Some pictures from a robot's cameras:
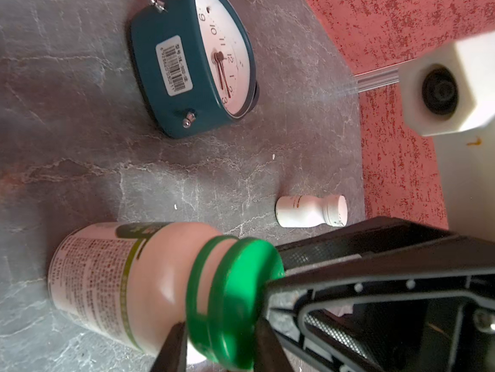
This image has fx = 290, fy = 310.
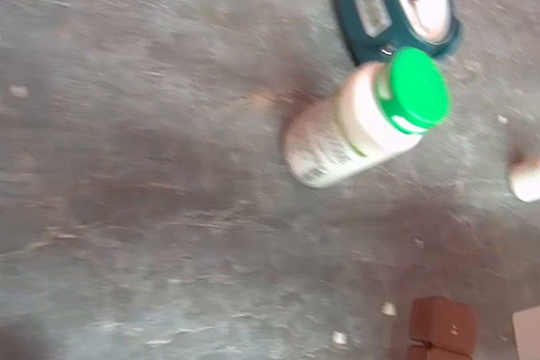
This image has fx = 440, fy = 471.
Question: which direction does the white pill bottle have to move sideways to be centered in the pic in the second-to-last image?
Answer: right

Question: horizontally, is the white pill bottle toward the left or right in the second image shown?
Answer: right

